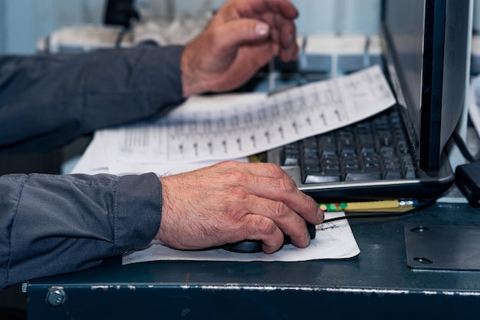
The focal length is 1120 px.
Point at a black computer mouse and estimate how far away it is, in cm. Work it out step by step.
Pixel: (258, 243)
Opposite edges: (225, 249), (316, 231)
Span in pixels = sqrt((316 - 225)**2 + (249 - 231)**2) = 93 px
Actual span ~ 8.9 cm
Distance = focal length * actual span / span in pixels = 1120 * 8.9 / 93 = 107.2 cm
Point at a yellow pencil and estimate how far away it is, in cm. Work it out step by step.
Pixel: (370, 206)
Opposite edges: (320, 207), (417, 204)
Span in pixels = sqrt((417 - 320)**2 + (207 - 204)**2) = 97 px
Actual span ~ 10.3 cm
Distance = focal length * actual span / span in pixels = 1120 * 10.3 / 97 = 118.9 cm
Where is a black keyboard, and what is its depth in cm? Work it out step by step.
Pixel: (354, 153)
Opposite edges: (282, 162), (409, 145)
Span in pixels = sqrt((409 - 282)**2 + (162 - 145)**2) = 128 px
Actual span ~ 14.4 cm
Distance = focal length * actual span / span in pixels = 1120 * 14.4 / 128 = 126.0 cm
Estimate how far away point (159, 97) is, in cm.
148.4
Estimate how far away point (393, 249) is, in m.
1.092
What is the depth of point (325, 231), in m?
1.132
